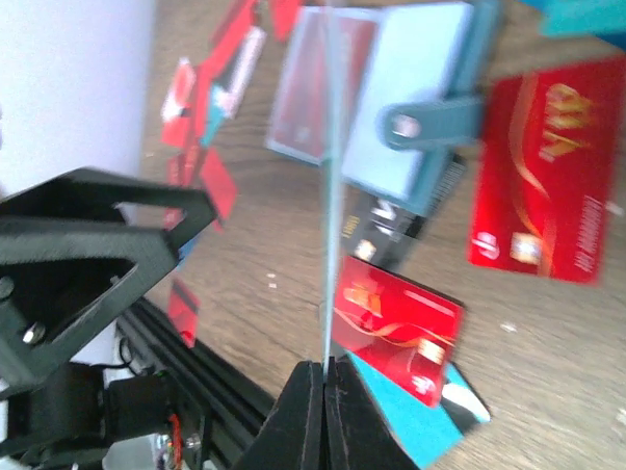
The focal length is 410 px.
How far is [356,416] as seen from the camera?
66mm

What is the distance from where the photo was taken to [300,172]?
0.301 meters

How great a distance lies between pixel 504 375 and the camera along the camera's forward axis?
0.173 meters

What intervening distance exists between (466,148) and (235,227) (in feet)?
0.769

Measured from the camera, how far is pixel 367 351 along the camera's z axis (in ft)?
0.765

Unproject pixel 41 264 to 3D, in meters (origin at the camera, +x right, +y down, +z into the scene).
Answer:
(-0.111, 0.012, 0.165)

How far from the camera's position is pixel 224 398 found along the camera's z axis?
375 millimetres

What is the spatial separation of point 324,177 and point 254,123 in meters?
0.119

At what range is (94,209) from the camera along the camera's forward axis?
20.3cm

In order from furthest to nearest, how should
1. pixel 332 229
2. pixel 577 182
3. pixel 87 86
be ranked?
1. pixel 87 86
2. pixel 332 229
3. pixel 577 182

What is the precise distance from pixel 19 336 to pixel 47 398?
0.271 meters

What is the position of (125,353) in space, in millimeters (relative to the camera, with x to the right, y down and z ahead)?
(-294, 185, 633)

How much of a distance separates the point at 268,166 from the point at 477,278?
0.666 feet

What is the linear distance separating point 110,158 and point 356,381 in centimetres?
70.7

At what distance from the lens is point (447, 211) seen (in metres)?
0.201

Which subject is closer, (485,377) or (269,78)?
(485,377)

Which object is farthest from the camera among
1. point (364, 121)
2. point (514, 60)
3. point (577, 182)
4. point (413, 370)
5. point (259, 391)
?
point (259, 391)

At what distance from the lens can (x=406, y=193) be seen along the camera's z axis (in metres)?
0.209

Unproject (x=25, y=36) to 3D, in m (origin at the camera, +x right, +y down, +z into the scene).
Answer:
(-0.419, -0.289, 0.592)

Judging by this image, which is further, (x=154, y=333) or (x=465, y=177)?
(x=154, y=333)

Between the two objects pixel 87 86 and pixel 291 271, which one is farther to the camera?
pixel 87 86

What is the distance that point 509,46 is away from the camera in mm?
181
